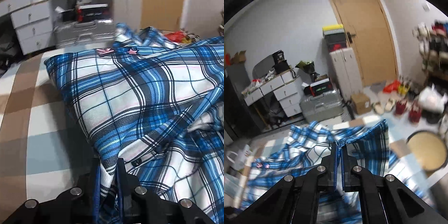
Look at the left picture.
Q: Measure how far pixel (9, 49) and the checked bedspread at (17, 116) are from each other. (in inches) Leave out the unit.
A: 51
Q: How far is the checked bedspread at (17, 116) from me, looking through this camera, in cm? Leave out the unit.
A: 20
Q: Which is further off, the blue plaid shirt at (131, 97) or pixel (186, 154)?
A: pixel (186, 154)
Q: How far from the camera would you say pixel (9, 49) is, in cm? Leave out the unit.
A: 104
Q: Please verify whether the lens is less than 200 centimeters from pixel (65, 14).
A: yes
